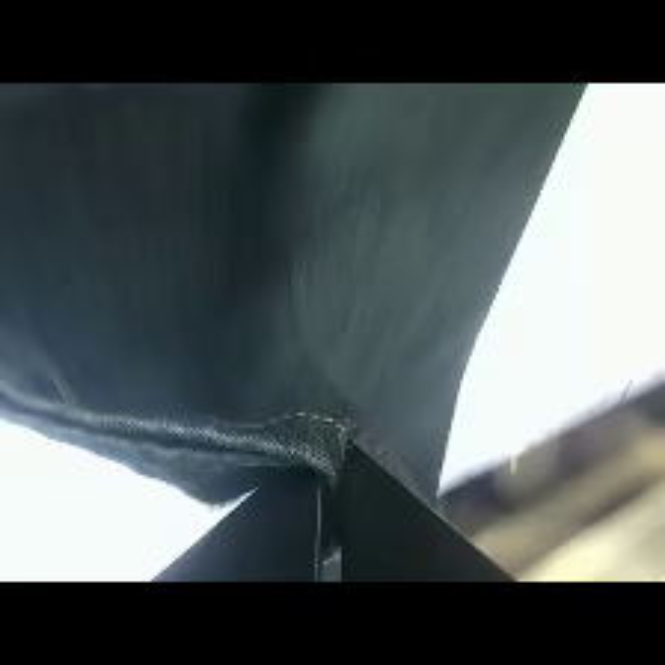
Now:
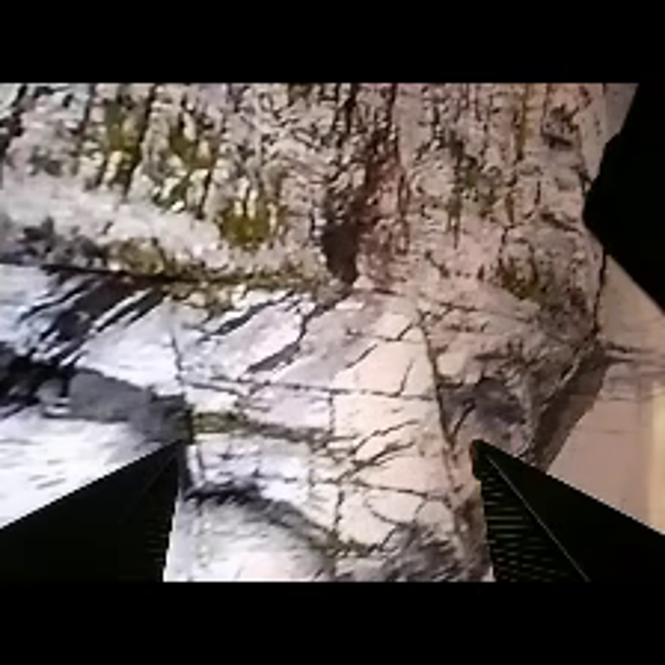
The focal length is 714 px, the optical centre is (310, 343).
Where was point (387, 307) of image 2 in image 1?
out of view
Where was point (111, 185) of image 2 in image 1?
out of view
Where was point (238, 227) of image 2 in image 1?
out of view
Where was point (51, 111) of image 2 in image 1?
out of view
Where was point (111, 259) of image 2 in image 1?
out of view
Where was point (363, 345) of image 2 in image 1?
out of view
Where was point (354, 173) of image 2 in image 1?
out of view
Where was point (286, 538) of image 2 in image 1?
out of view
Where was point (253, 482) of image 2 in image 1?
out of view
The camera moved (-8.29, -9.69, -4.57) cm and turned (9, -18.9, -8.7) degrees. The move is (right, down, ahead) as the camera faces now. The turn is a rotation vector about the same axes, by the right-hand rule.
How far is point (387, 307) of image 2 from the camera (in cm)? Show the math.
Match in image 1: out of view, so can't triangulate
Estimated depth ≈ 31.5 cm
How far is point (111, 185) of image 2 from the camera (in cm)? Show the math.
Match in image 1: out of view, so can't triangulate
Estimated depth ≈ 28.4 cm
